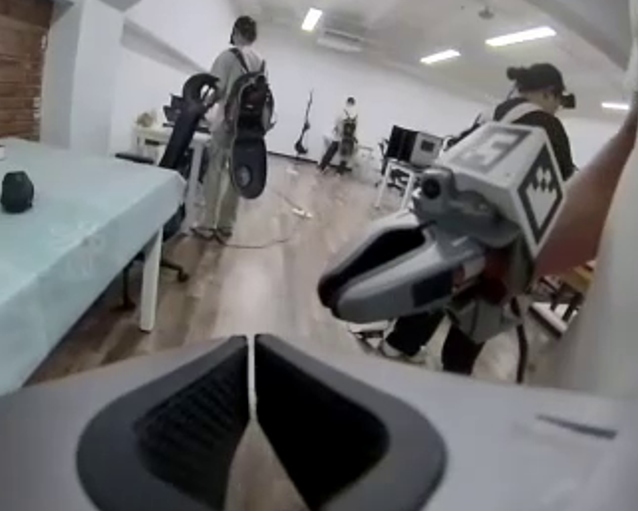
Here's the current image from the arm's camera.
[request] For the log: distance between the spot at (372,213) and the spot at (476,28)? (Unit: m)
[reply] roughly 3.69 m
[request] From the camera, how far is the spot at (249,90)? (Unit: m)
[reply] roughly 1.79 m
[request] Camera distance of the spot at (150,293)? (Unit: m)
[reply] roughly 1.15 m
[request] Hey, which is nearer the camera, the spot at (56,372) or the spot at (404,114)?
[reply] the spot at (56,372)
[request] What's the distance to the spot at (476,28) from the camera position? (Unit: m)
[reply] roughly 4.09 m
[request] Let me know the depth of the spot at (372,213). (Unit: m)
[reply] roughly 4.23 m
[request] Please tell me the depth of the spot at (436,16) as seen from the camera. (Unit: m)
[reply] roughly 4.09 m
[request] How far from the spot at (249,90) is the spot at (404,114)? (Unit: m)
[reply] roughly 4.98 m
